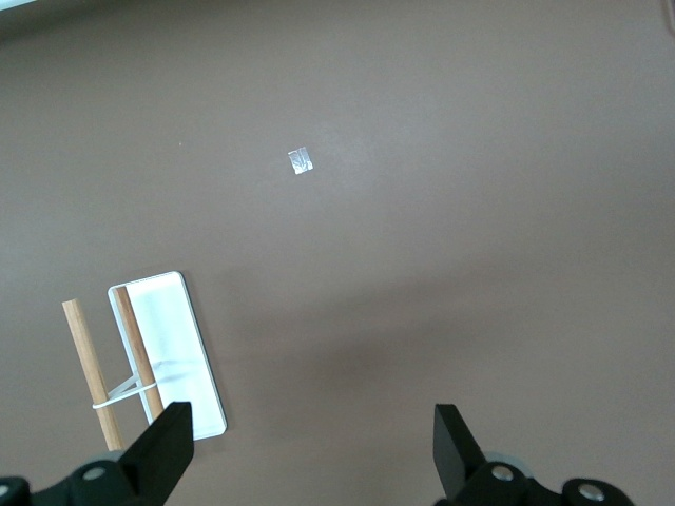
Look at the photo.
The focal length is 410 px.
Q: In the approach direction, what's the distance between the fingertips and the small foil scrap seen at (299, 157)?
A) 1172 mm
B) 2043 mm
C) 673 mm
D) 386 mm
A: D
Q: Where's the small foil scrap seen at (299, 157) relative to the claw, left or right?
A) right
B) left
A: B
